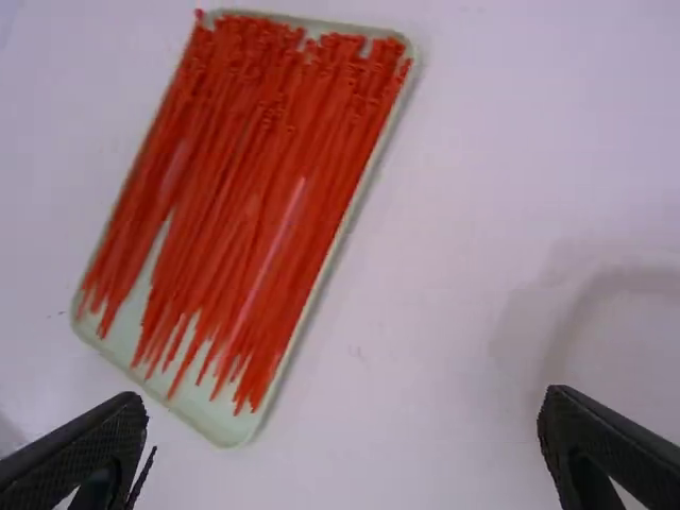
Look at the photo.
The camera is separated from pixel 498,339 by 0.242 metres.
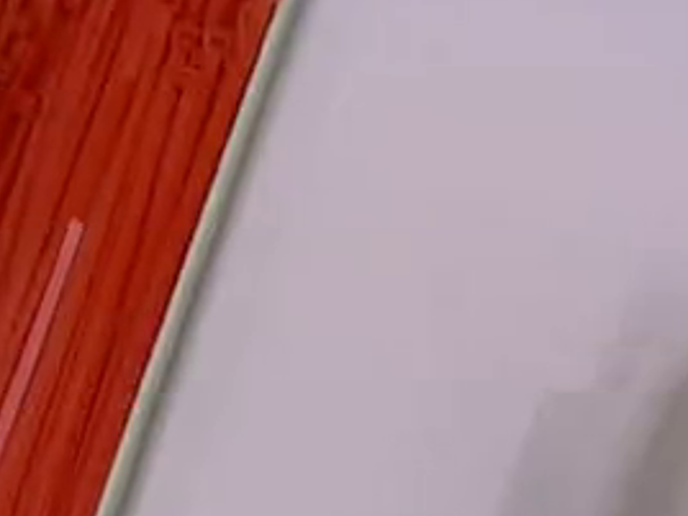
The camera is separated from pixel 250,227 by 0.367 metres.
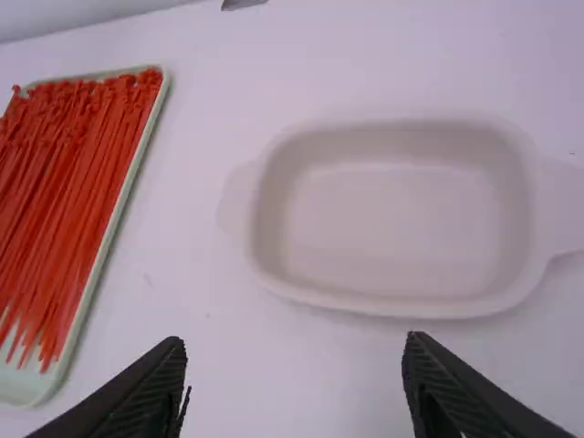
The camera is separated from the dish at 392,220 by 0.273 metres.
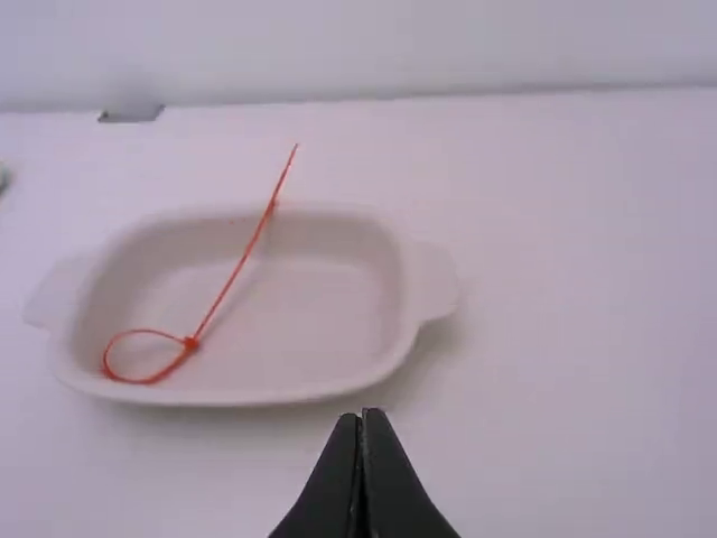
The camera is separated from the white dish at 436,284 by 0.258 metres.
